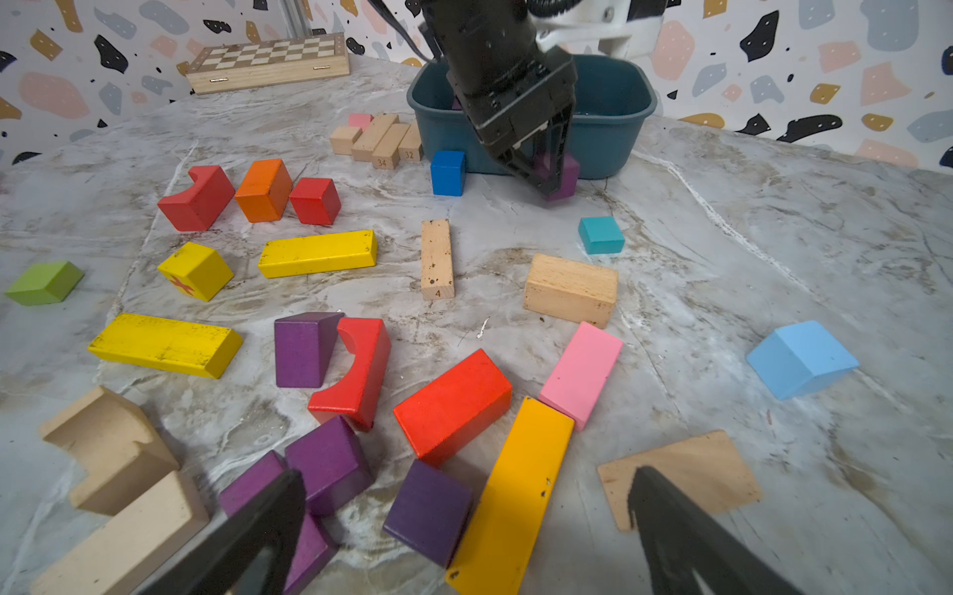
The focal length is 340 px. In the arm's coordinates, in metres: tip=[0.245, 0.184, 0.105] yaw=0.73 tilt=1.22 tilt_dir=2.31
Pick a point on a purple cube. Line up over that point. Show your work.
Purple cube: at (425, 521)
Going straight down, the gripper lands at: (478, 539)
Offset right in the picture ≈ -0.022 m
Offset up in the picture ≈ 0.004 m
Picture right, in the arm's axes = (cos(yaw), sin(yaw)) = (cos(0.73), sin(0.73)) = (0.745, 0.667)
Picture up, in the arm's axes = (-sin(yaw), cos(yaw)) = (-0.667, 0.745)
Move = offset right * picture right + offset up * picture up = -0.022 * (0.745, 0.667) + 0.004 * (-0.667, 0.745) = (-0.019, -0.012) m
Target = tip + move = (0.245, 0.184) + (-0.019, -0.012) = (0.226, 0.172) m
Distance to move = sqrt((-0.019)^2 + (-0.012)^2) = 0.022 m
Lined up to begin with (within 0.02 m)? 0.022 >= 0.02, so no
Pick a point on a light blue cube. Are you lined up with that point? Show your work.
Light blue cube: at (799, 360)
Going straight down, the gripper lands at: (478, 539)
Offset right in the picture ≈ 0.179 m
Offset up in the picture ≈ 0.074 m
Picture right, in the arm's axes = (cos(yaw), sin(yaw)) = (cos(0.73), sin(0.73)) = (0.745, 0.667)
Picture up, in the arm's axes = (-sin(yaw), cos(yaw)) = (-0.667, 0.745)
Move = offset right * picture right + offset up * picture up = 0.179 * (0.745, 0.667) + 0.074 * (-0.667, 0.745) = (0.084, 0.175) m
Target = tip + move = (0.245, 0.184) + (0.084, 0.175) = (0.329, 0.359) m
Distance to move = sqrt(0.084^2 + 0.175^2) = 0.194 m
Lined up (within 0.02 m)? 0.194 >= 0.02, so no
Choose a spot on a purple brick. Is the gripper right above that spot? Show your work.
Purple brick: at (306, 333)
Going straight down, the gripper lands at: (478, 539)
Offset right in the picture ≈ -0.108 m
Offset up in the picture ≈ 0.100 m
Picture right, in the arm's axes = (cos(yaw), sin(yaw)) = (cos(0.73), sin(0.73)) = (0.745, 0.667)
Picture up, in the arm's axes = (-sin(yaw), cos(yaw)) = (-0.667, 0.745)
Move = offset right * picture right + offset up * picture up = -0.108 * (0.745, 0.667) + 0.100 * (-0.667, 0.745) = (-0.147, 0.002) m
Target = tip + move = (0.245, 0.184) + (-0.147, 0.002) = (0.098, 0.186) m
Distance to move = sqrt((-0.147)^2 + 0.002^2) = 0.147 m
Lined up (within 0.02 m)? 0.147 >= 0.02, so no
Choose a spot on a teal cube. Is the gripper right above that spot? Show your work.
Teal cube: at (600, 232)
Going straight down, the gripper lands at: (478, 539)
Offset right in the picture ≈ 0.104 m
Offset up in the picture ≈ 0.198 m
Picture right, in the arm's axes = (cos(yaw), sin(yaw)) = (cos(0.73), sin(0.73)) = (0.745, 0.667)
Picture up, in the arm's axes = (-sin(yaw), cos(yaw)) = (-0.667, 0.745)
Move = offset right * picture right + offset up * picture up = 0.104 * (0.745, 0.667) + 0.198 * (-0.667, 0.745) = (-0.055, 0.217) m
Target = tip + move = (0.245, 0.184) + (-0.055, 0.217) = (0.190, 0.401) m
Distance to move = sqrt((-0.055)^2 + 0.217^2) = 0.224 m
Lined up (within 0.02 m)? 0.224 >= 0.02, so no
